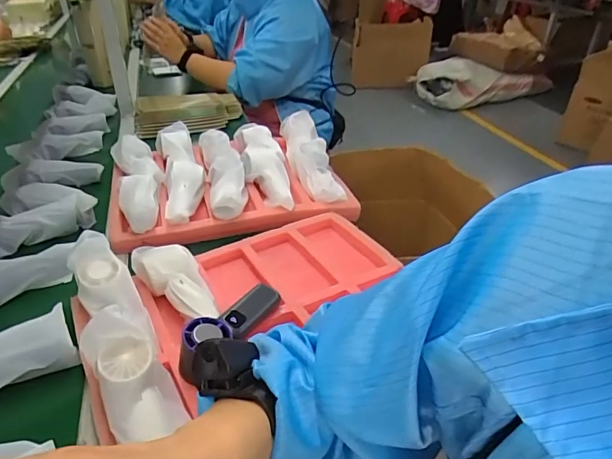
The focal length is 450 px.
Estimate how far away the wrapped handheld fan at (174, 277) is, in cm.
60.5
